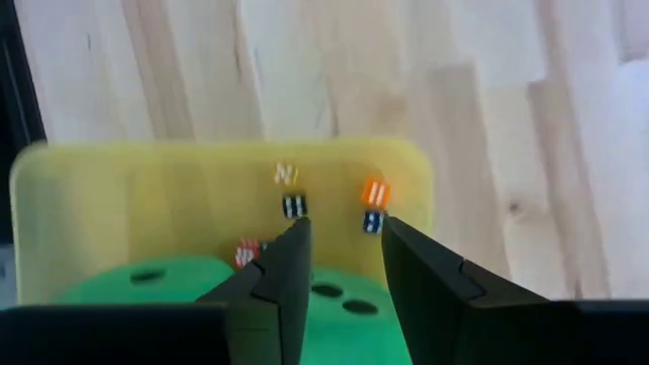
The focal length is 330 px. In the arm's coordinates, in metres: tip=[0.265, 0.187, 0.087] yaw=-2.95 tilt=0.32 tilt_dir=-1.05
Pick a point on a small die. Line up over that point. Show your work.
Small die: at (372, 222)
Spot straight below the gripper: (356, 200)
Error right in the picture ≈ 0.010 m
Error up in the picture ≈ -0.012 m
Picture right, in the arm's axes = (cos(yaw), sin(yaw)) = (cos(-2.95), sin(-2.95)) = (-0.982, -0.190)
Picture up, in the arm's axes = (-sin(yaw), cos(yaw)) = (0.190, -0.982)
Move = error right × picture right + error up × picture up = 0.010 × (-0.982, -0.190) + (-0.012) × (0.190, -0.982) = (-0.012, 0.010) m
Goal = tip + move = (0.265, 0.187) + (-0.012, 0.010) = (0.253, 0.197) m
Length of the move = √((-0.012)² + 0.010²) = 0.016 m
Already lined up (within 0.02 m)? 0.016 < 0.02, so yes
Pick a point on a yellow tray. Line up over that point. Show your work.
Yellow tray: at (118, 204)
Spot straight below the gripper: (356, 200)
Error right in the picture ≈ -0.155 m
Error up in the picture ≈ -0.004 m
Picture right, in the arm's axes = (cos(yaw), sin(yaw)) = (cos(-2.95), sin(-2.95)) = (-0.982, -0.190)
Picture up, in the arm's axes = (-sin(yaw), cos(yaw)) = (0.190, -0.982)
Move = error right × picture right + error up × picture up = -0.155 × (-0.982, -0.190) + (-0.004) × (0.190, -0.982) = (0.151, 0.033) m
Goal = tip + move = (0.265, 0.187) + (0.151, 0.033) = (0.416, 0.220) m
Length of the move = √(0.151² + 0.033²) = 0.155 m
Already lined up (within 0.02 m)? 0.155 ≥ 0.02, so no
